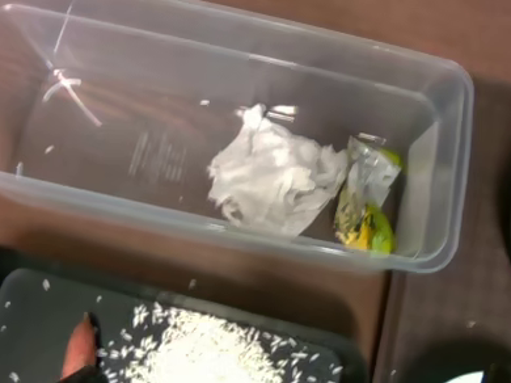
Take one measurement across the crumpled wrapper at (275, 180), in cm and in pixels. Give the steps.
Physical size: about 7.9 cm
Edge pixels: (223, 151), (323, 207)
Size in pixels = sqrt((323 - 223)^2 + (207 - 151)^2) = 115 px
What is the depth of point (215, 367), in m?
0.29
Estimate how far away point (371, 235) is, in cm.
29.5
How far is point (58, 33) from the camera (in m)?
0.30
